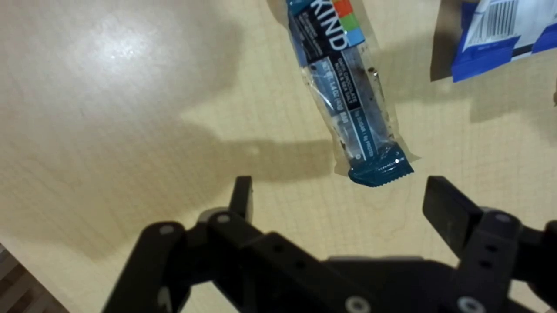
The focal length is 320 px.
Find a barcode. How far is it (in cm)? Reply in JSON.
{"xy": [496, 26], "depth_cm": 18.3}
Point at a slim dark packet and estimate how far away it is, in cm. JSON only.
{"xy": [327, 37], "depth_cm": 19.9}
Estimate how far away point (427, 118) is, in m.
0.229
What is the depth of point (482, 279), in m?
0.077
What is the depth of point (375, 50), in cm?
20.9
